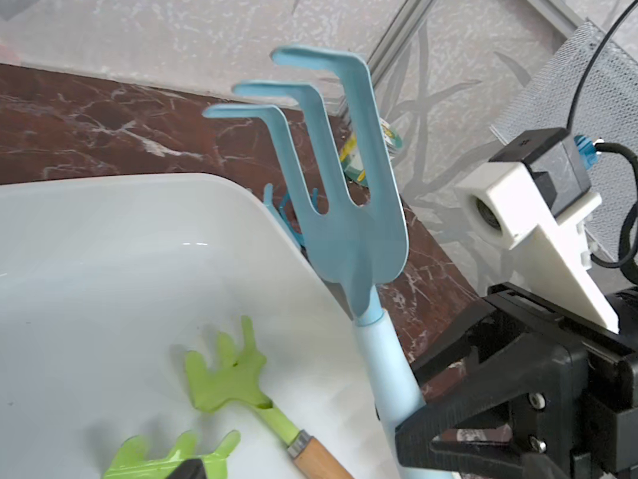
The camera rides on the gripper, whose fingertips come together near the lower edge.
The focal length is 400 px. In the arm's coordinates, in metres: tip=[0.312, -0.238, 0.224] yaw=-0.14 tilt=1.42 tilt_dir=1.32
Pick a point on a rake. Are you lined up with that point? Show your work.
Rake: at (351, 220)
Where the gripper would land if lowered vertically: below the picture
Offset right in the picture ~ -0.007 m
Offset up in the picture ~ 0.095 m
Picture right, in the arm's axes = (cos(yaw), sin(yaw)) = (cos(-0.14), sin(-0.14)) = (0.990, -0.140)
Picture up, in the arm's axes = (-sin(yaw), cos(yaw)) = (0.140, 0.990)
Move = offset right * picture right + offset up * picture up = -0.007 * (0.990, -0.140) + 0.095 * (0.140, 0.990) = (0.006, 0.095) m
Target = tip + move = (0.312, -0.238) + (0.006, 0.095) = (0.318, -0.143) m
Distance to move = sqrt(0.006**2 + 0.095**2) = 0.095 m
Lined up (within 0.02 m)? 0.095 >= 0.02, so no
